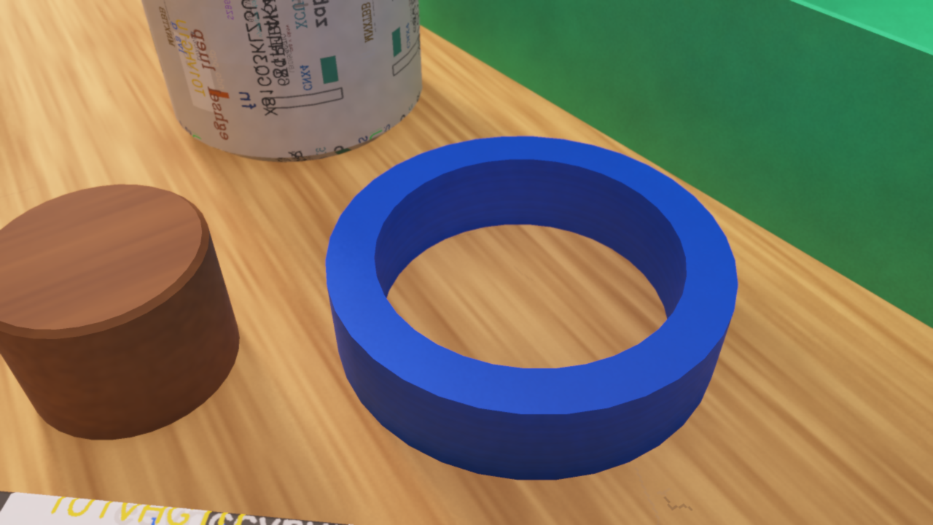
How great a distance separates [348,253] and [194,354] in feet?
0.14

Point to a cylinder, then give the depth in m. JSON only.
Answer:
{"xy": [114, 310], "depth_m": 0.157}

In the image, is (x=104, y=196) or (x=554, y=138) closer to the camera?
(x=104, y=196)

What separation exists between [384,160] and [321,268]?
0.06 meters

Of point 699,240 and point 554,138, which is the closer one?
point 699,240

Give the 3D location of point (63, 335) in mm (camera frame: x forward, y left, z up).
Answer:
(153, 80, -14)

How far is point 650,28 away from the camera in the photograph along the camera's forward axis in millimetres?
234

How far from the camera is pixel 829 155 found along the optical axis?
205 mm

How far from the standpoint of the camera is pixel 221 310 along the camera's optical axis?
0.18m

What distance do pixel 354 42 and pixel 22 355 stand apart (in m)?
0.13

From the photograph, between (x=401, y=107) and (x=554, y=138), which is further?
(x=401, y=107)

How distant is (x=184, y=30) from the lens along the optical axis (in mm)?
227

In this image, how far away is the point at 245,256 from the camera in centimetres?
22.4

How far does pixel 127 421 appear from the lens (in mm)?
173

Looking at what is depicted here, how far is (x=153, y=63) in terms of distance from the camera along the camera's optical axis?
12.17 inches

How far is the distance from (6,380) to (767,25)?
21.3 centimetres

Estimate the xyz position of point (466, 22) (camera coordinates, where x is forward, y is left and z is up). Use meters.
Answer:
(0.306, 0.000, 0.095)

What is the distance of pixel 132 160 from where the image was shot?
0.853 feet
